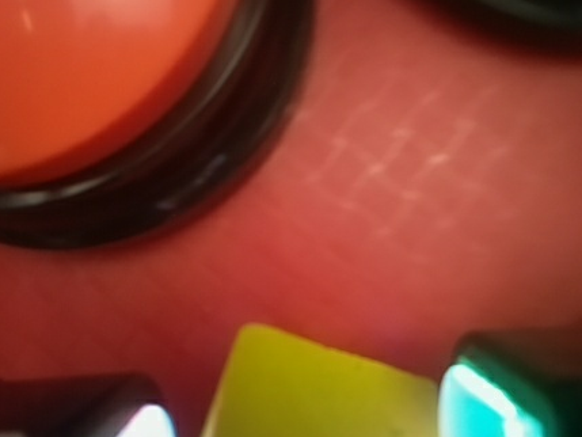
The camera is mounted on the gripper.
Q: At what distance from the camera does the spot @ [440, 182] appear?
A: 8.1cm
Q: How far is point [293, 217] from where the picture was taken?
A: 8.2cm
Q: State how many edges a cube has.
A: A cube has 12 edges.
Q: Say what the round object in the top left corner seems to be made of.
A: Shiny plastic
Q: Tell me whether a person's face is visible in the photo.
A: No, it isn't
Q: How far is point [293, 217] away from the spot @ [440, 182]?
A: 2.8cm
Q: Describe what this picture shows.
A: A blurry close-up shows a red surface with a domed orange object in a black ring at the top left, part of a yellow object at the bottom, and dark gripper parts at the lower edge, one with a glowing teal area.
